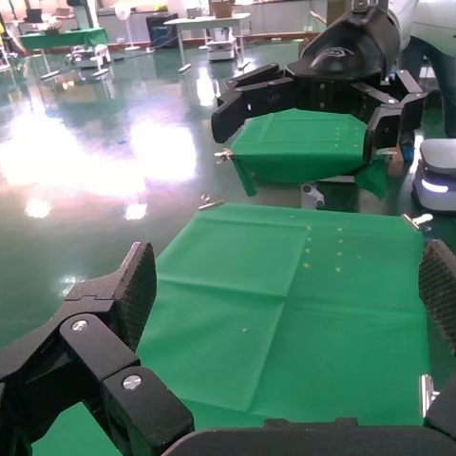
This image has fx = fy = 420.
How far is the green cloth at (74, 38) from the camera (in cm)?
604.0
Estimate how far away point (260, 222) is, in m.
1.10
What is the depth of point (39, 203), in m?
2.67
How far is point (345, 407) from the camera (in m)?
0.62
